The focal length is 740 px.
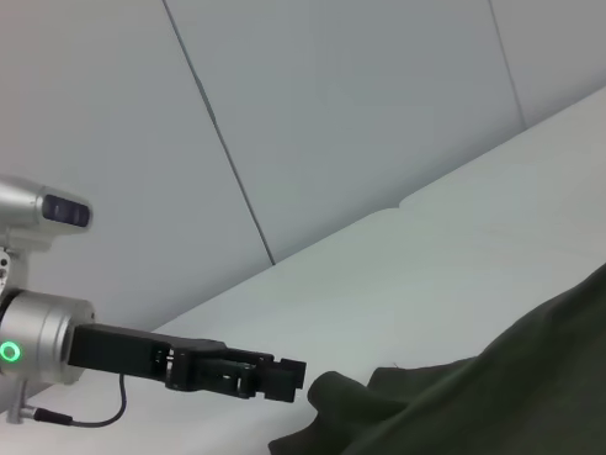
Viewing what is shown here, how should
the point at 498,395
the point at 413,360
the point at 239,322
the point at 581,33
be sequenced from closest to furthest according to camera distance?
the point at 498,395, the point at 413,360, the point at 239,322, the point at 581,33

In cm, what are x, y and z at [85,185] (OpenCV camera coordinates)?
(-23.2, -4.5, 79.0)

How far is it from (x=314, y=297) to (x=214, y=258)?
0.170 meters

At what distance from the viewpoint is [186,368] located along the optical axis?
460 mm

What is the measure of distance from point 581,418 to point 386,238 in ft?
1.307

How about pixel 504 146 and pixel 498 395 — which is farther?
pixel 504 146

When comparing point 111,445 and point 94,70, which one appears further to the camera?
point 94,70

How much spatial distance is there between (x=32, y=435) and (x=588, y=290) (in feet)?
1.651

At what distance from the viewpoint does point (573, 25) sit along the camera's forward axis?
97.7 cm

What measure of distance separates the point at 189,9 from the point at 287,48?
0.120 m

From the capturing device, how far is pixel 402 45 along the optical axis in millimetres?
894

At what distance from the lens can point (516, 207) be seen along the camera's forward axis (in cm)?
75.5

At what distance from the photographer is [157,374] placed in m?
0.464

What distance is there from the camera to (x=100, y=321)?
0.823 metres

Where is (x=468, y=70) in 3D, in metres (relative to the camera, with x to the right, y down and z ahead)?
(0.207, -0.196, 0.937)

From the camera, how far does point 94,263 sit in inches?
31.96

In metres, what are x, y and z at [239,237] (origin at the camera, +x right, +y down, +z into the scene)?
(-0.074, 0.012, 0.871)

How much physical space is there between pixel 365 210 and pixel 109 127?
0.326 m

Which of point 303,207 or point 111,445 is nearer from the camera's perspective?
point 111,445

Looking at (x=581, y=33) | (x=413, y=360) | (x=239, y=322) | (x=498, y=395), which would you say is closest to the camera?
(x=498, y=395)

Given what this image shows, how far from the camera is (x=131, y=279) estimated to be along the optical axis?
0.831 metres

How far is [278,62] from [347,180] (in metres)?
0.167

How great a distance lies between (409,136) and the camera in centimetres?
92.5
